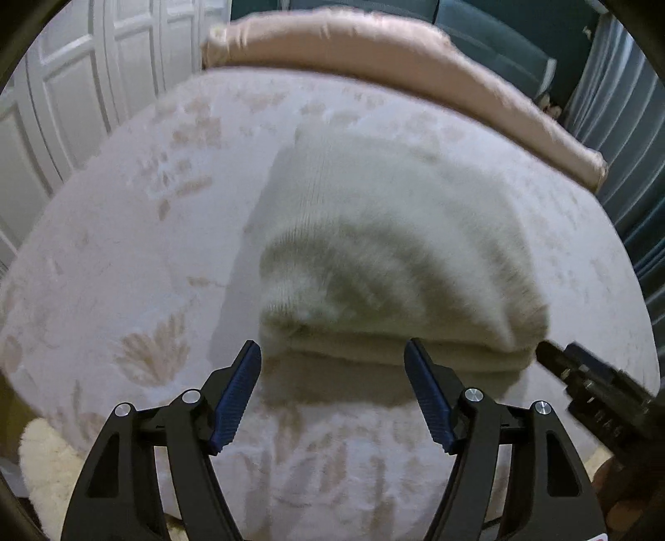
Q1. Point to a bed. If it isn't there, say "absent".
A1. (125, 266)

Q2. Give a pixel on the cream sweater, and its distance along the optical axis in centimetres. If it isn't there, say "absent".
A2. (387, 258), 15.1 cm

Q3. The spot at pixel (124, 360) is how far from the camera?
A3. ~14.1 cm

